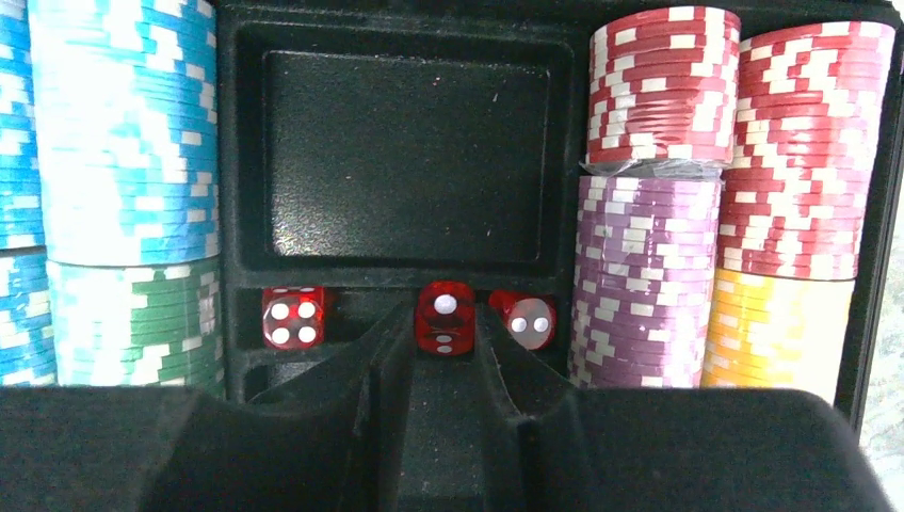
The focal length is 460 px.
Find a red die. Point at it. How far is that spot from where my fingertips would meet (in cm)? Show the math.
Where the fingertips would meet: pixel (442, 312), depth ≈ 14.9 cm
Red die: pixel (444, 314), depth ≈ 13.8 cm
Forward = object depth − fingertip depth = 13.8 − 14.9 = -1.1 cm
Right of the fingertips ≈ 0.1 cm
Down from the fingertips ≈ -0.1 cm
Straight-line distance = √(forward² + right² + down²) = √((-1.1)² + 0.1² + (-0.1)²) = 1.1 cm
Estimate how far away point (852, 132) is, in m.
0.122
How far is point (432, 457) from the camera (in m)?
0.167
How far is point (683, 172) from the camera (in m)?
0.123
